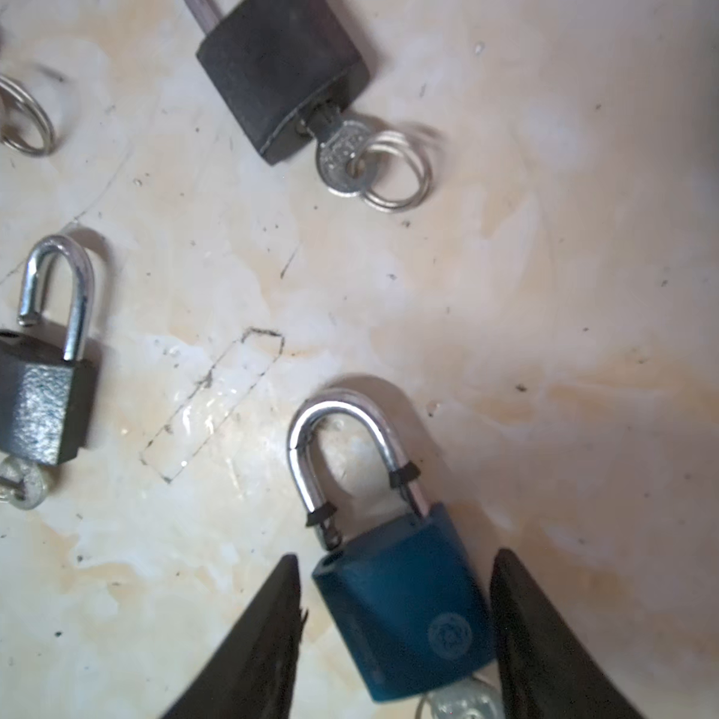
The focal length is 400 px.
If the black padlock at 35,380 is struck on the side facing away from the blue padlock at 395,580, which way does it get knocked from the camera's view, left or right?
Right
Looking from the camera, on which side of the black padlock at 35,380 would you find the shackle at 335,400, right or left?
Right
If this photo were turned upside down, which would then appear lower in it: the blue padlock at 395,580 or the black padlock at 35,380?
The black padlock
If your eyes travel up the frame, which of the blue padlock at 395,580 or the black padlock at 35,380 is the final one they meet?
The black padlock
